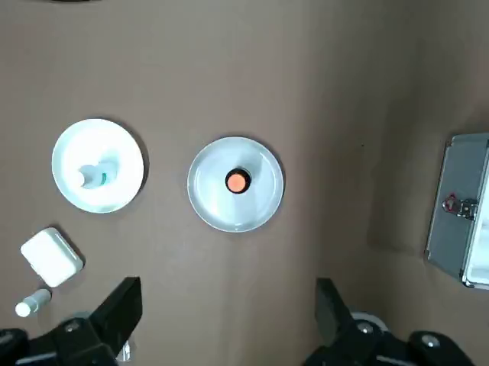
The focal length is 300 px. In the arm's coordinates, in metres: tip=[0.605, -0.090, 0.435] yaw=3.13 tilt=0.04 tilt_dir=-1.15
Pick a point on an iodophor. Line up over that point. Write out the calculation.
Iodophor: at (238, 180)
Where the gripper would land: (249, 193)
Offset right in the picture ≈ -0.015 m
Offset up in the picture ≈ 0.033 m
Picture right, in the arm's axes = (cos(yaw), sin(yaw)) = (cos(3.13), sin(3.13)) = (-1.000, 0.012)
Picture up, in the arm's axes = (-sin(yaw), cos(yaw)) = (-0.012, -1.000)
Move = offset right × picture right + offset up × picture up = -0.015 × (-1.000, 0.012) + 0.033 × (-0.012, -1.000) = (0.015, -0.033) m
Goal = tip + move = (0.605, -0.090) + (0.015, -0.033) = (0.620, -0.123) m
Distance to move = √(0.015² + (-0.033)²) = 0.036 m
Lined up already (within 0.02 m)? 0.036 ≥ 0.02, so no
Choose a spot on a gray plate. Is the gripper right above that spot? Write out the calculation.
Gray plate: at (207, 197)
Where the gripper would land: (249, 193)
Offset right in the picture ≈ -0.083 m
Offset up in the picture ≈ -0.008 m
Picture right, in the arm's axes = (cos(yaw), sin(yaw)) = (cos(3.13), sin(3.13)) = (-1.000, 0.012)
Picture up, in the arm's axes = (-sin(yaw), cos(yaw)) = (-0.012, -1.000)
Move = offset right × picture right + offset up × picture up = -0.083 × (-1.000, 0.012) + (-0.008) × (-0.012, -1.000) = (0.083, 0.007) m
Goal = tip + move = (0.605, -0.090) + (0.083, 0.007) = (0.688, -0.083) m
Distance to move = √(0.083² + 0.007²) = 0.083 m
Lined up (within 0.02 m)? 0.083 ≥ 0.02, so no
